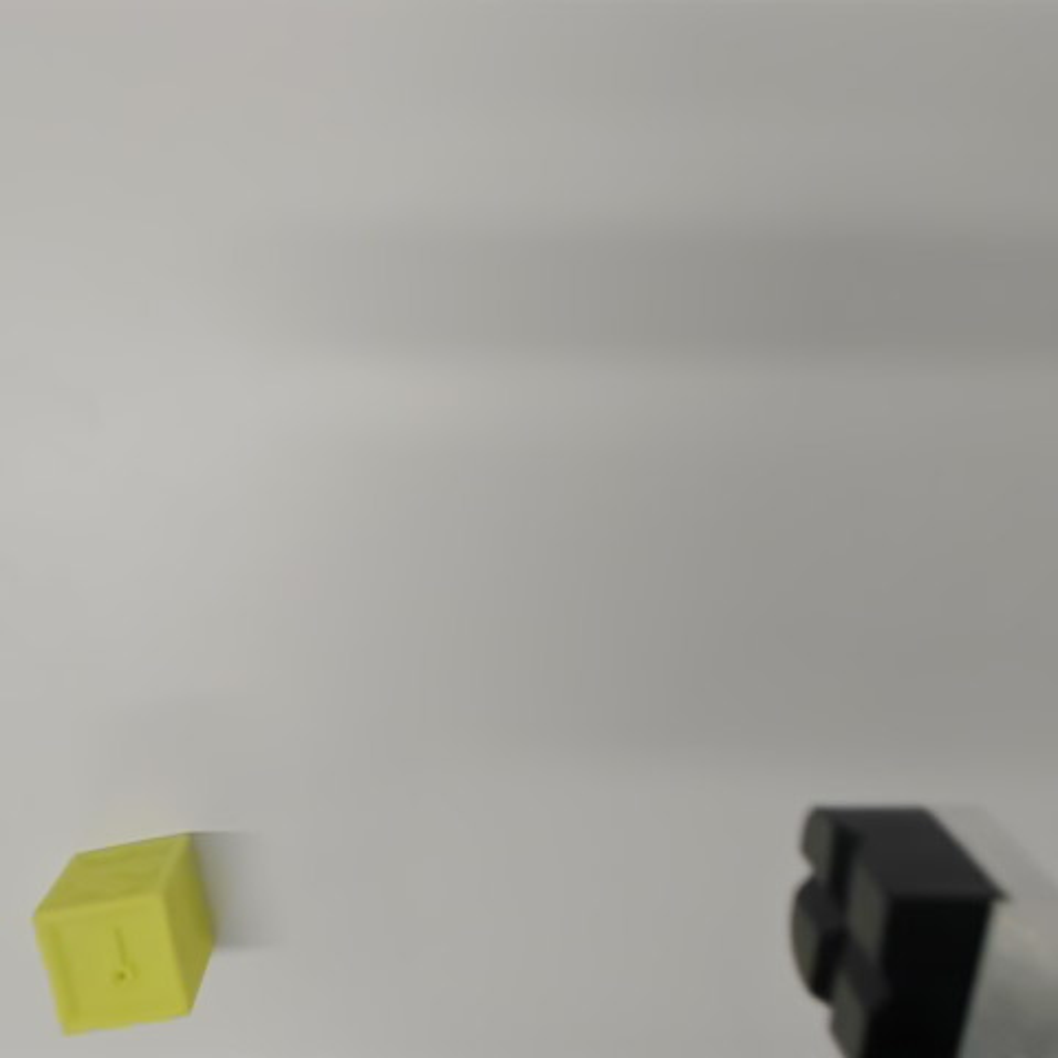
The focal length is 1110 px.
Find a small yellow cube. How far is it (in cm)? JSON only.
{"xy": [126, 935], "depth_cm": 45.0}
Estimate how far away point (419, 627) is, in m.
0.475
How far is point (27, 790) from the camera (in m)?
0.492
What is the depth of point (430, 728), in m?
0.483
